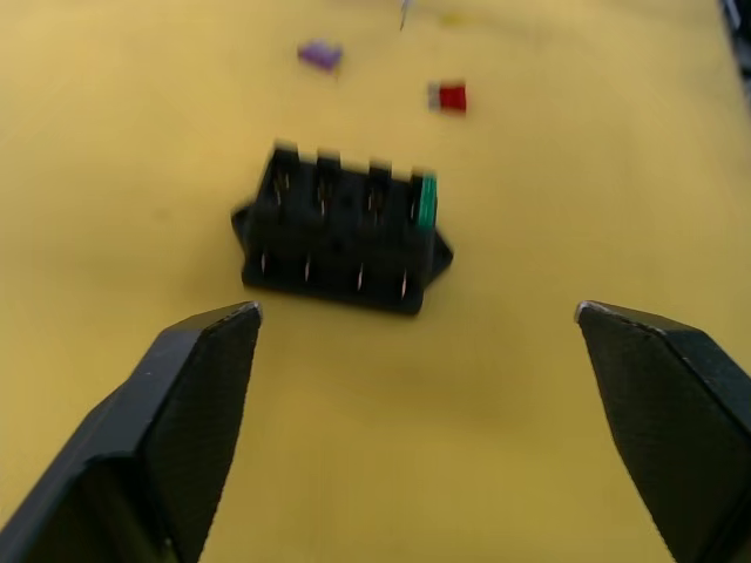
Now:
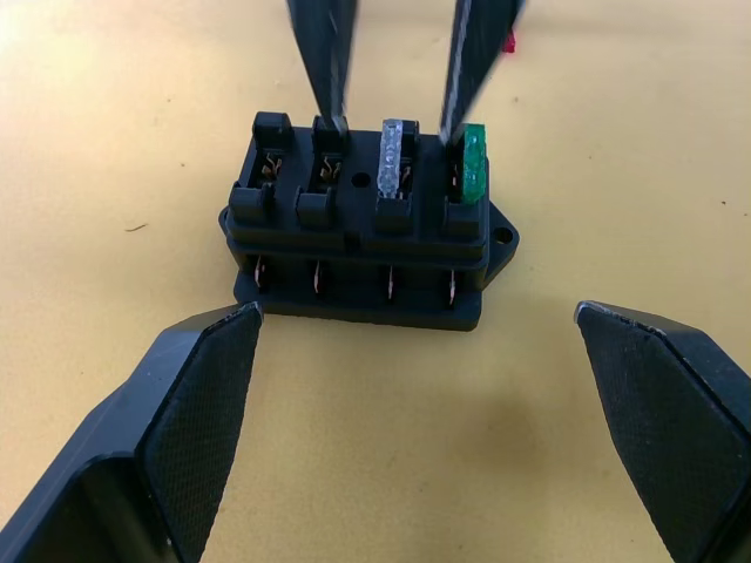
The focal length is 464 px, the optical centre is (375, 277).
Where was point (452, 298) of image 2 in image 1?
[403, 293]
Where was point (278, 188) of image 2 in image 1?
[287, 199]
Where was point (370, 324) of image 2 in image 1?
[342, 308]
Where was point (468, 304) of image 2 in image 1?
[414, 299]
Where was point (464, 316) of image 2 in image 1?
[410, 307]
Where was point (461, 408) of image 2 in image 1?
[404, 372]
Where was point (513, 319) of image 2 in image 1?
[446, 313]
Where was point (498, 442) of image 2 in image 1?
[427, 396]
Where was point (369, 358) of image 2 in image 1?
[339, 332]
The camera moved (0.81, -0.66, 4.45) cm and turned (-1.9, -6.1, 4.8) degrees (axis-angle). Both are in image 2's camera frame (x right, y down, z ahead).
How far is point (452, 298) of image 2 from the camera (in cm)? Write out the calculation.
Match in image 1: (403, 293)
Lens distortion: small
With the camera's turn undone = (403, 293) rotated by (1.9, 6.1, -4.8) degrees = (454, 273)
Shift in y = 273 - 298 = -25 px
Pixels from centre = 273 - 277 = -4 px
Depth = (focal length × move down - pixels from centre × move ahead) / shift = (464 × (-0.66) - (-4) × 4.45) / (-25) = (-306.24 - (-17.8)) / (-25) = -288.44 / (-25) = 11.5 cm
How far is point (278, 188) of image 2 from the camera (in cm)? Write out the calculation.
Match in image 1: (287, 199)
Lens distortion: small
With the camera's turn undone = (287, 199) rotated by (1.9, 6.1, -4.8) degrees = (330, 190)
Shift in x = 330 - 278 = 52 px
Pixels from centre = 330 - 375 = -45 px
Depth = (focal length × move right - pixels from centre × move ahead) / shift = (464 × 0.81 - (-45) × 4.45) / 52 = (375.84 - (-200.25)) / 52 = 576.09 / 52 = 11.1 cm
